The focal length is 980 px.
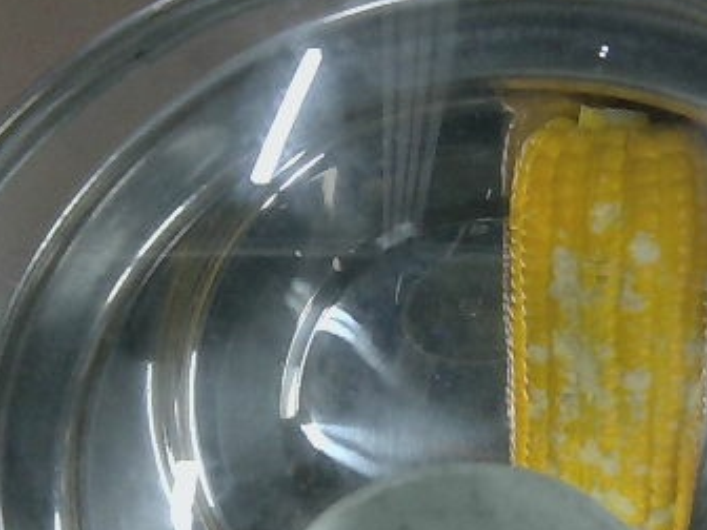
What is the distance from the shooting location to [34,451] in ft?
0.72

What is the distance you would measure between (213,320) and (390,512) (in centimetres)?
14.2

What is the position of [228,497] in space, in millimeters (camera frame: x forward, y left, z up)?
(287, 37, -69)

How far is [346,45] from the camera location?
20.5 centimetres

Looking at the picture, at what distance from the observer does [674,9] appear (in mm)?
190

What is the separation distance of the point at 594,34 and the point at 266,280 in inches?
5.04

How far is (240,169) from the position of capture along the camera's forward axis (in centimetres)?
22.3

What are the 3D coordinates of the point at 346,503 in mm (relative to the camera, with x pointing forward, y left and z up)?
(158, 1, -39)

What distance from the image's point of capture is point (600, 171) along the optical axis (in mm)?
221

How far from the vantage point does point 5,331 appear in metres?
0.21

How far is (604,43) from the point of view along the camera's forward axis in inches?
7.83

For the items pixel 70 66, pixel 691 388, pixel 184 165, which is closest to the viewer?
pixel 70 66

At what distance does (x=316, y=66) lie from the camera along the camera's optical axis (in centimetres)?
20.8

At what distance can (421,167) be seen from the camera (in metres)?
0.26

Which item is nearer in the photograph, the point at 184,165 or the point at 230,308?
the point at 184,165

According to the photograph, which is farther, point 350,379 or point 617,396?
point 350,379

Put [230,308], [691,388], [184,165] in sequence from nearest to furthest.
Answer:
[184,165]
[691,388]
[230,308]

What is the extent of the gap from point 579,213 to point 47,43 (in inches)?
7.62

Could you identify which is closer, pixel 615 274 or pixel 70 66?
pixel 70 66

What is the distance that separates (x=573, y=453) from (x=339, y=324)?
0.09m

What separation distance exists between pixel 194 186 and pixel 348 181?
0.200ft

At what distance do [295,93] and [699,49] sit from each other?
0.08m

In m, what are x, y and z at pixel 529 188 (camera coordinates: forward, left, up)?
(0.235, -0.042, 0.018)
